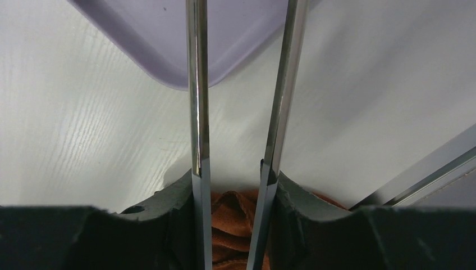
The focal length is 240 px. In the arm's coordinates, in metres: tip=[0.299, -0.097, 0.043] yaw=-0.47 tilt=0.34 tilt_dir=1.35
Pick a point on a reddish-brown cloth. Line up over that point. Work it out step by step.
Reddish-brown cloth: at (230, 225)
Going straight down, the gripper lands at: (238, 132)
Offset right in the image ≈ -0.004 m
Offset up in the image ≈ -0.067 m
Image right, in the arm's axes = (cos(yaw), sin(yaw)) = (cos(-0.47), sin(-0.47)) = (0.892, -0.453)
Image up, in the arm's axes = (-sin(yaw), cos(yaw)) = (0.453, 0.892)
Move = offset right · image right + offset up · image up = -0.004 · (0.892, -0.453) + (-0.067) · (0.453, 0.892) = (-0.034, -0.058) m
New position = tip + move = (0.299, -0.097) + (-0.034, -0.058) = (0.265, -0.155) m
Distance to move = √((-0.034)² + (-0.058)²) = 0.067 m
Lined up already (within 0.02 m)? 0.067 ≥ 0.02, so no
